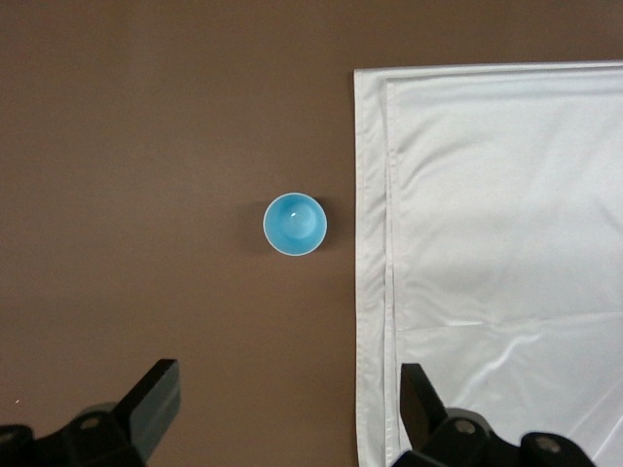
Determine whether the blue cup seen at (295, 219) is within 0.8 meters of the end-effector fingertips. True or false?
true
